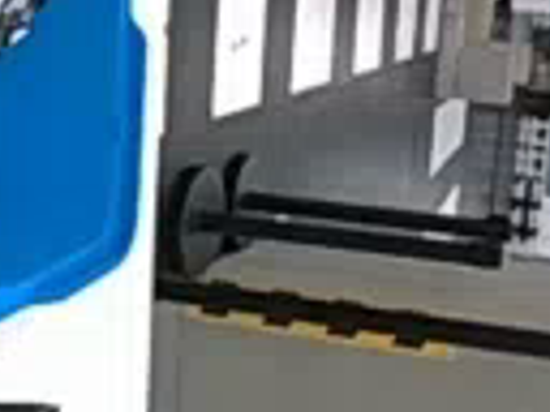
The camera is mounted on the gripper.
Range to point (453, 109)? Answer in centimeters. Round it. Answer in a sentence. Measured from the camera, point (453, 109) is 777 cm away.
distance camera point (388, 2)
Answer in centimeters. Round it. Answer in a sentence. Point (388, 2) lies at roughly 482 cm from the camera.
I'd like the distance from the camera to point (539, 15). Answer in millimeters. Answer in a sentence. Seen from the camera, point (539, 15) lies at a depth of 10049 mm.
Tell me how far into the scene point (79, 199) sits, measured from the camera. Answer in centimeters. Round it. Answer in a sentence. The estimated depth of point (79, 199) from the camera is 48 cm.
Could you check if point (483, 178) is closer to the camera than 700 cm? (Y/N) N
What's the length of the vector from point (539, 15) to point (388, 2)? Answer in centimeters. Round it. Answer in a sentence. A string stretched from point (539, 15) to point (388, 2) would measure 584 cm.
